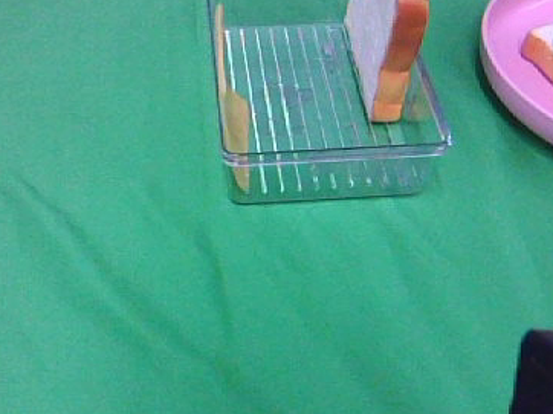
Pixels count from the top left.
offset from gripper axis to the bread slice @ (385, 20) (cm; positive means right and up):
10, 1
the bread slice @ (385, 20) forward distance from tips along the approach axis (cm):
36
